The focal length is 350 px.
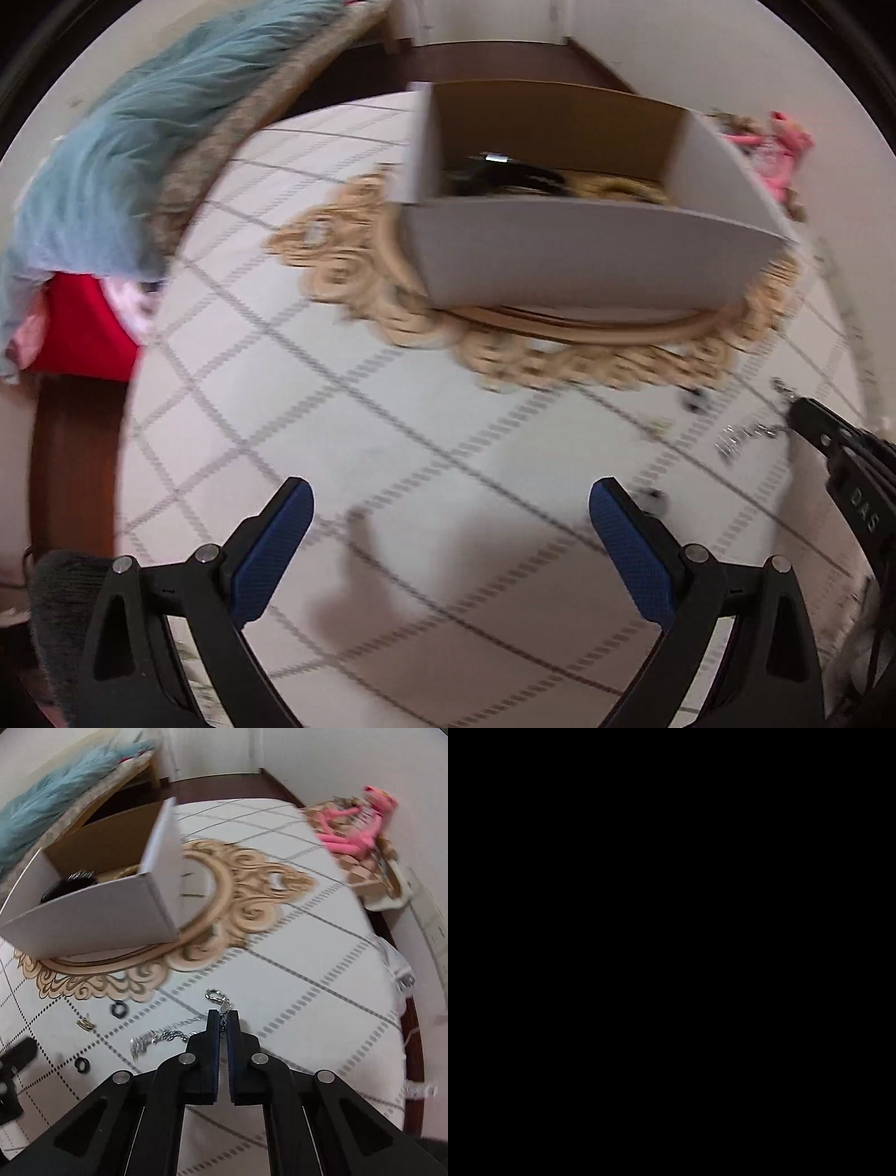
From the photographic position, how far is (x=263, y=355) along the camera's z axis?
174 millimetres

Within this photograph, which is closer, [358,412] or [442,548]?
[442,548]

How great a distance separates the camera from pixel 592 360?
15.6 centimetres

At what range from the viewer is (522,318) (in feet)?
0.548

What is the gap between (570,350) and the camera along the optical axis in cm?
15.9

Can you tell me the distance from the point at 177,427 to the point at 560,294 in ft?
0.749

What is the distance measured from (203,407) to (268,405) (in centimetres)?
5.0

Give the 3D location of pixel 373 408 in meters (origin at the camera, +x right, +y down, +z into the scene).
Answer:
(-0.034, 0.020, 0.157)

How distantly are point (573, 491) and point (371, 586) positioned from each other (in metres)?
0.097

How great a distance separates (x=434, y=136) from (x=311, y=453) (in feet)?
0.624

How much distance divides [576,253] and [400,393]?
98mm

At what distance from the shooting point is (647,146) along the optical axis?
6.87 inches

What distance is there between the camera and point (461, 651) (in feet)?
0.362

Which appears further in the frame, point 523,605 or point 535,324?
point 535,324

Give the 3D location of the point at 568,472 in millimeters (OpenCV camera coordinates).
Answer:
(52, 46, 137)

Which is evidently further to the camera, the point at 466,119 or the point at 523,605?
the point at 466,119

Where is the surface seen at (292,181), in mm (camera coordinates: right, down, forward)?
(-126, -151, 236)

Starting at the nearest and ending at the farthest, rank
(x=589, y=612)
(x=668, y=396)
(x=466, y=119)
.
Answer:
(x=589, y=612) < (x=668, y=396) < (x=466, y=119)

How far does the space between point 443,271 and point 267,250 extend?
0.143m

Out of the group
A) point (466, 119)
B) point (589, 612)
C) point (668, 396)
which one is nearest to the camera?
point (589, 612)

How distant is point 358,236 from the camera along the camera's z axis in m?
0.200

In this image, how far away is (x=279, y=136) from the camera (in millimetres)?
282

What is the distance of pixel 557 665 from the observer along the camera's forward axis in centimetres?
10.3
